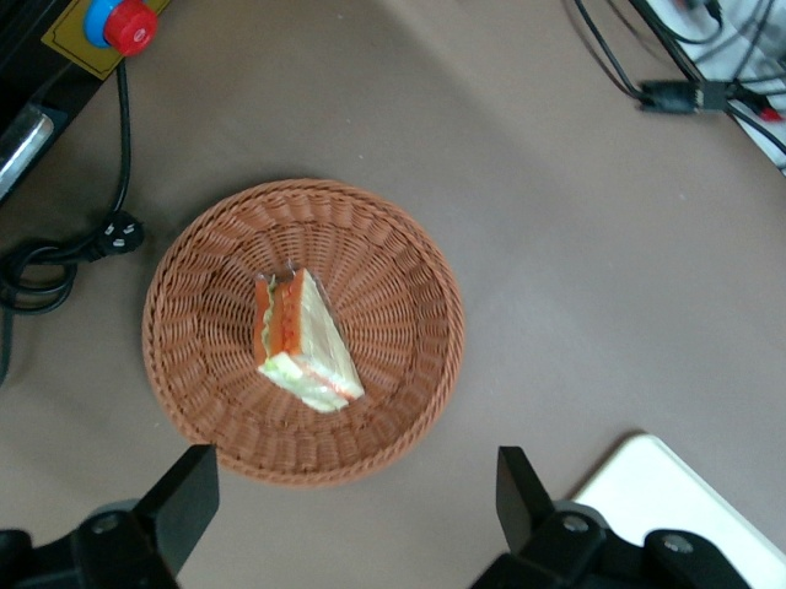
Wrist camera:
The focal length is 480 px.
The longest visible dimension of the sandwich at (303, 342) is 6 inches.
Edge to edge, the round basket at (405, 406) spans 11 inches.
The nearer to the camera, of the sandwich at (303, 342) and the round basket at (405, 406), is the sandwich.
